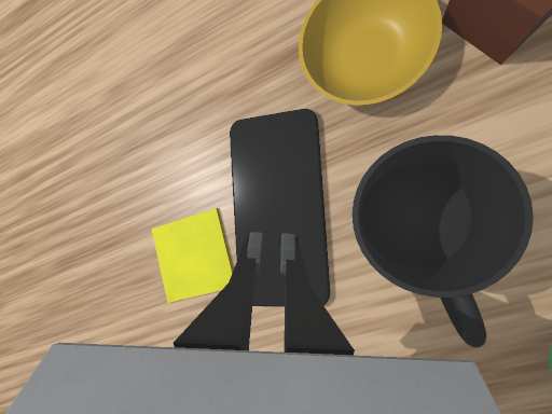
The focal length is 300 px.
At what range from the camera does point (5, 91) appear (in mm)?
354

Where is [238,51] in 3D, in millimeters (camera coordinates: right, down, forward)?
(-33, -138, 268)

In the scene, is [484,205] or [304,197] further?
[304,197]

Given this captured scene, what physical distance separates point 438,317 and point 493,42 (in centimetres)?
18.9

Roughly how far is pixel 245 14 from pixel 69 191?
0.251 meters

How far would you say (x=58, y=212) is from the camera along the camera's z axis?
324 millimetres

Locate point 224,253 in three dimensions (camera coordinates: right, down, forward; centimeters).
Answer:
(-4.4, 4.1, 26.2)

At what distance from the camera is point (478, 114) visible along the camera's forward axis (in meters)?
0.212

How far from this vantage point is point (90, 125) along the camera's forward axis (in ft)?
1.034

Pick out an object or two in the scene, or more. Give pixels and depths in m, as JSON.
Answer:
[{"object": "bowl", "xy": [368, 46], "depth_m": 0.232}, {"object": "mug", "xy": [443, 222], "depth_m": 0.213}, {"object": "tile", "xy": [193, 256], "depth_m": 0.271}, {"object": "phone", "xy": [280, 196], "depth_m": 0.244}]

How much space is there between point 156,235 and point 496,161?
0.261 metres

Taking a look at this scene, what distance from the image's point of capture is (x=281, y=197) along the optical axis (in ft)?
0.799

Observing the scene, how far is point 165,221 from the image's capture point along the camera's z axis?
28.5 cm

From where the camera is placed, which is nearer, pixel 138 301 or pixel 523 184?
pixel 523 184

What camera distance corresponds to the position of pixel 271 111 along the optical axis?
257 mm

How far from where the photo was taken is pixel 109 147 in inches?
12.08

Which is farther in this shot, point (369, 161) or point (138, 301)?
point (138, 301)

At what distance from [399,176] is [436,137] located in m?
0.075
